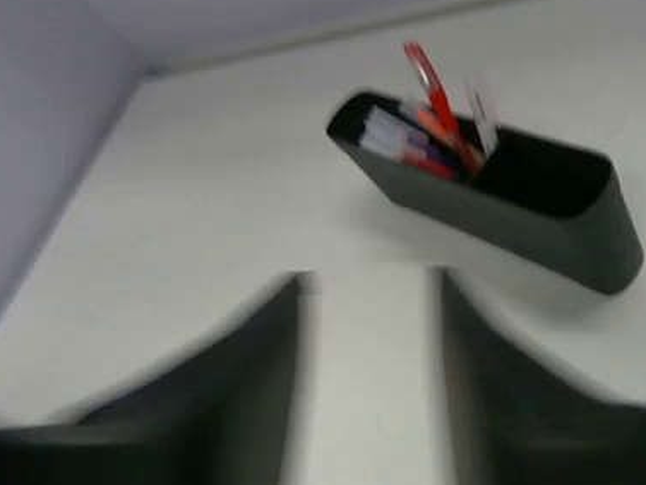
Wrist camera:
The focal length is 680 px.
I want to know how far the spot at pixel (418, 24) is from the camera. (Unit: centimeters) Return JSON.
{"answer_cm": 70.8}
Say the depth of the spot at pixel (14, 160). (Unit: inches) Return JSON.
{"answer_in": 34.7}
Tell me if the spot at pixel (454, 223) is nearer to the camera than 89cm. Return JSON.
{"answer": true}
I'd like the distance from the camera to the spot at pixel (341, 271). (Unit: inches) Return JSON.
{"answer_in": 22.7}
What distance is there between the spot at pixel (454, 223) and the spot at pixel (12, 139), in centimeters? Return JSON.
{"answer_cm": 62.0}
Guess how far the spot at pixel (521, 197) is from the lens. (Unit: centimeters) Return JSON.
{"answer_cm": 45.9}
